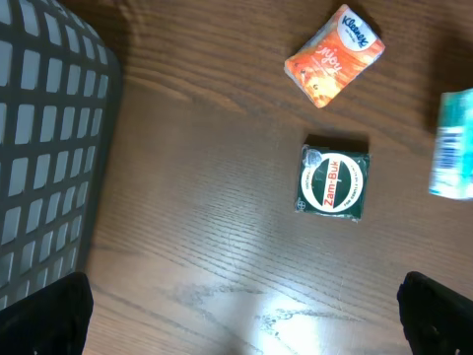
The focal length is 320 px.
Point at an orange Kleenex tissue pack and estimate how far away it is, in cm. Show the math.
Position in the image: (343, 49)
Edges: (314, 37), (354, 77)
Apparent span = sqrt((354 - 314)^2 + (77 - 37)^2) = 57 px
Real span: about 4.9 cm
Depth = focal length * real span / apparent span = 320 * 4.9 / 57 = 27.5 cm
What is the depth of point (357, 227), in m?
0.322
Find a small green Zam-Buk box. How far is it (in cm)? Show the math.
Position in the image: (334, 171)
Edges: (298, 178), (364, 187)
Apparent span = sqrt((364 - 298)^2 + (187 - 178)^2) = 67 px
Real span: about 6.0 cm
Depth = focal length * real span / apparent span = 320 * 6.0 / 67 = 28.7 cm
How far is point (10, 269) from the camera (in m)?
0.234
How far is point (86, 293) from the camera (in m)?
0.094
